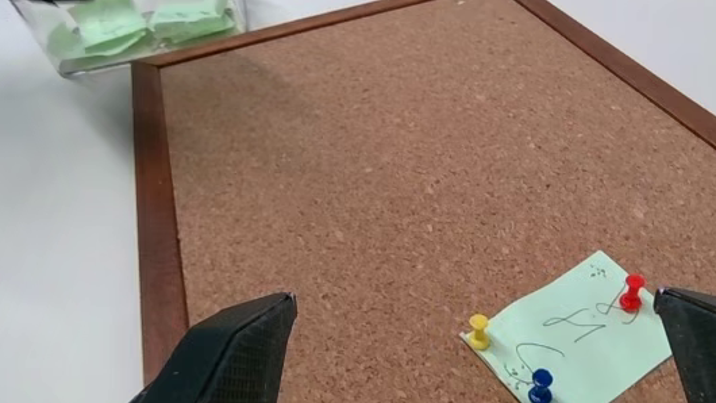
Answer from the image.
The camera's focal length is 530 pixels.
Width-wise, the green note comes in at 50 mm.
In camera coordinates, the green note has a depth of 194 mm.
